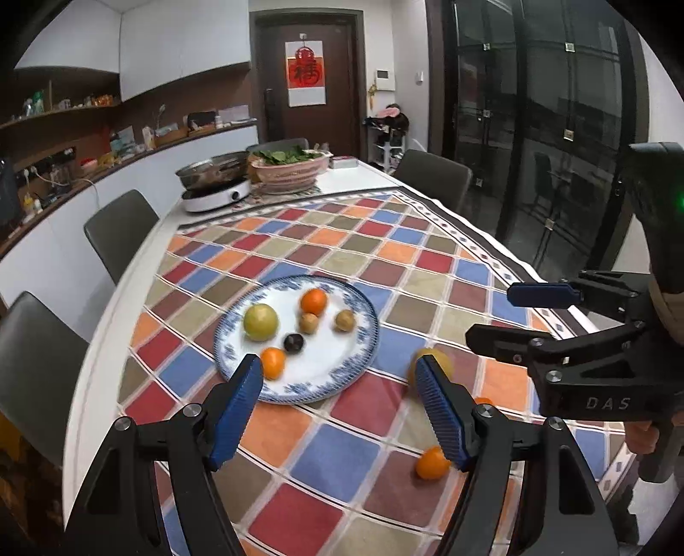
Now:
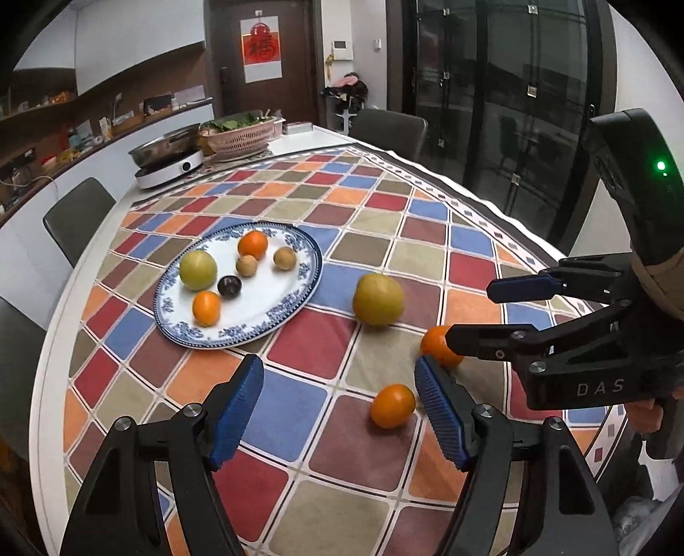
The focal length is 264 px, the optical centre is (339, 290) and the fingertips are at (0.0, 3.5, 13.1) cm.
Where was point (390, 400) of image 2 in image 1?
[432, 457]
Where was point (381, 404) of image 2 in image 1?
[425, 460]
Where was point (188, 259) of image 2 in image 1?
[252, 312]
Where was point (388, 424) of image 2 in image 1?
[429, 476]
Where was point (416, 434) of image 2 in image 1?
[448, 483]
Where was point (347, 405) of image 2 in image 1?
[397, 459]
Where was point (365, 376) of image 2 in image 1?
[413, 436]
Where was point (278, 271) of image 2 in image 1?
[337, 331]
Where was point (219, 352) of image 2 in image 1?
[286, 407]
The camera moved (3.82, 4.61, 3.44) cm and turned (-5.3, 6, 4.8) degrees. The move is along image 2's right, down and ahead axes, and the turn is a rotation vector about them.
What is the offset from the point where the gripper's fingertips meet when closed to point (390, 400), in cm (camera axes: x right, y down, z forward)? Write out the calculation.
In image 1: (432, 457)
Lens distortion: too large to triangulate
Depth: about 17.1 cm
Right of the camera: about 3.6 cm
Down from the camera: about 7.7 cm
Offset = (right, down, depth) - fingertips = (3.6, 7.7, 17.1) - (0.0, 3.5, 13.1) = (3.6, 4.2, 4.0) cm
Would closing now pinch that exact spot? no
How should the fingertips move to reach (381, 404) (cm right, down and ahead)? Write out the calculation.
In image 1: (425, 460)
Lens distortion: too large to triangulate
Depth: about 17.2 cm
Right of the camera: about 3.0 cm
Down from the camera: about 8.0 cm
Offset = (right, down, depth) - fingertips = (3.0, 8.0, 17.2) - (0.0, 3.5, 13.1) = (3.0, 4.5, 4.1) cm
Would closing now pinch that exact spot? no
